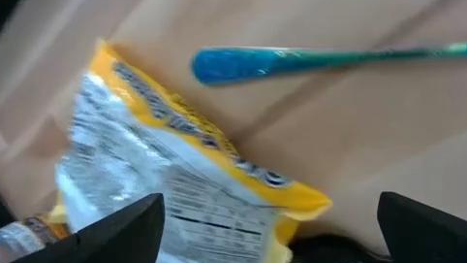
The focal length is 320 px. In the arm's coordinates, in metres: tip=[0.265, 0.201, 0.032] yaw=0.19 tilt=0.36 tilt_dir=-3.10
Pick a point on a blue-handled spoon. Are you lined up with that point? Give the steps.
Blue-handled spoon: pixel (319, 60)
Going straight down, the gripper lands at: (280, 193)
Gap right in the picture ~ 0.007 m
Gap up in the picture ~ 0.048 m
Picture right, in the arm's axes = (cos(yaw), sin(yaw)) = (cos(0.19), sin(0.19)) = (0.982, 0.189)
Picture up, in the arm's axes = (-sin(yaw), cos(yaw)) = (-0.189, 0.982)
Move = gap right * picture right + gap up * picture up = 0.007 * (0.982, 0.189) + 0.048 * (-0.189, 0.982) = (-0.002, 0.048) m
New position = tip + move = (0.265, 0.201) + (-0.002, 0.048) = (0.263, 0.249) m
Distance to move = sqrt((-0.002)**2 + 0.048**2) = 0.048 m
Lined up (within 0.02 m)? 0.048 >= 0.02, so no
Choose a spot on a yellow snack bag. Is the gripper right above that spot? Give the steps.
Yellow snack bag: pixel (172, 186)
Going straight down, the gripper lands at: (280, 193)
Gap right in the picture ~ -0.042 m
Gap up in the picture ~ -0.001 m
Picture right, in the arm's axes = (cos(yaw), sin(yaw)) = (cos(0.19), sin(0.19)) = (0.982, 0.189)
Picture up, in the arm's axes = (-sin(yaw), cos(yaw)) = (-0.189, 0.982)
Move = gap right * picture right + gap up * picture up = -0.042 * (0.982, 0.189) + (-0.001) * (-0.189, 0.982) = (-0.041, -0.009) m
New position = tip + move = (0.265, 0.201) + (-0.041, -0.009) = (0.224, 0.192) m
Distance to move = sqrt((-0.041)**2 + (-0.009)**2) = 0.042 m
Lined up (within 0.02 m)? 0.042 >= 0.02, so no
